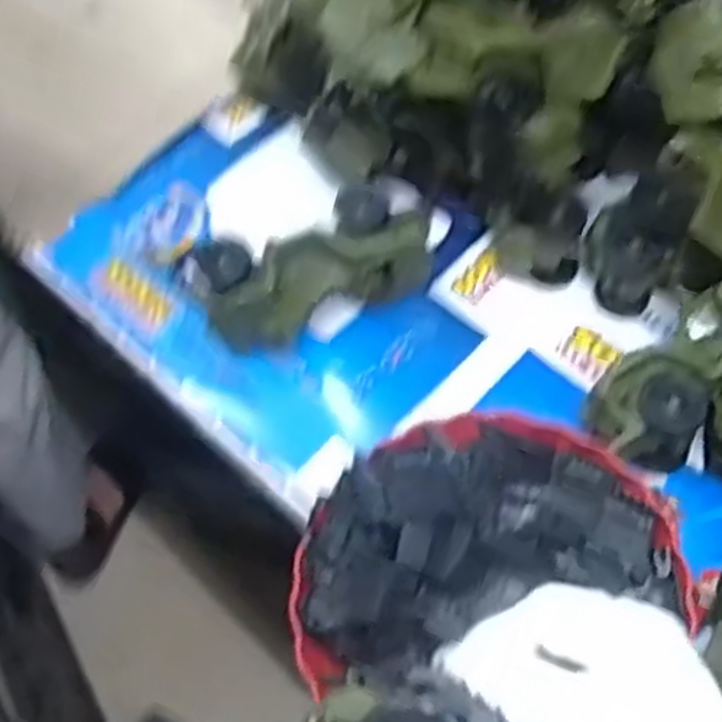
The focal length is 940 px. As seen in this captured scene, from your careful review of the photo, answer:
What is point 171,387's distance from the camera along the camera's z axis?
0.746 metres

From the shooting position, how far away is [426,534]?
597 mm

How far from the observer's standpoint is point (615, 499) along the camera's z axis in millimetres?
588

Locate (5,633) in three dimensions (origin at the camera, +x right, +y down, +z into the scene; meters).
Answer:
(-0.412, 0.318, 1.125)

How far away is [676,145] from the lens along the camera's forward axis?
0.637 meters

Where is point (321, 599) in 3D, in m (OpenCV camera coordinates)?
(-0.023, 0.151, 0.600)

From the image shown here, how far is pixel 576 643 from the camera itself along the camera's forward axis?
360 millimetres

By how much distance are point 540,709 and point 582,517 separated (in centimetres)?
26.0

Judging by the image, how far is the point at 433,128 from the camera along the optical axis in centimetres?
74.5

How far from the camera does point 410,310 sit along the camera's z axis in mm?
762

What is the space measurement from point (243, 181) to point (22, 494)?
53.8 centimetres

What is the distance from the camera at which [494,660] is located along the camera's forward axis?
1.181 ft

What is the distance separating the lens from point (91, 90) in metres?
1.006

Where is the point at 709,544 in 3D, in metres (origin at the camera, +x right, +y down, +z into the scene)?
(0.248, 0.130, 0.653)
